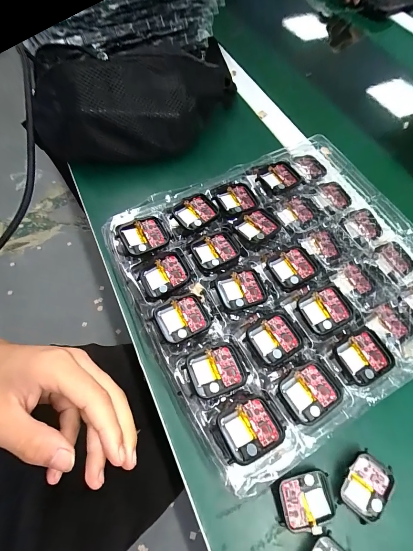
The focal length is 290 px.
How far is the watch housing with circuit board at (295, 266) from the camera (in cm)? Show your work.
Edge pixels: (276, 280), (310, 257)
Real span ≈ 4.0 cm
Span in the image = √((310 − 276)² + (280 − 257)²) = 41 px
Distance from the camera = focal length × real span / span in the image = 290 × 4.0 / 41 = 28.3 cm
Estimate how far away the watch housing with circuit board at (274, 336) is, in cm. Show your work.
Edge pixels: (261, 320), (286, 359)
Real span ≈ 4.0 cm
Span in the image = √((286 − 261)² + (359 − 320)²) = 46 px
Distance from the camera = focal length × real span / span in the image = 290 × 4.0 / 46 = 25.2 cm
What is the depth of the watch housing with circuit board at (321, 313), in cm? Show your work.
Edge pixels: (306, 322), (344, 299)
Real span ≈ 4.0 cm
Span in the image = √((344 − 306)² + (322 − 299)²) = 44 px
Distance from the camera = focal length × real span / span in the image = 290 × 4.0 / 44 = 26.4 cm
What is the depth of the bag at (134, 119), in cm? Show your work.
Edge pixels: (32, 98), (232, 98)
Real span ≈ 26.9 cm
Span in the image = 232 − 32 = 200 px
Distance from the camera = focal length × real span / span in the image = 290 × 26.9 / 200 = 39.0 cm
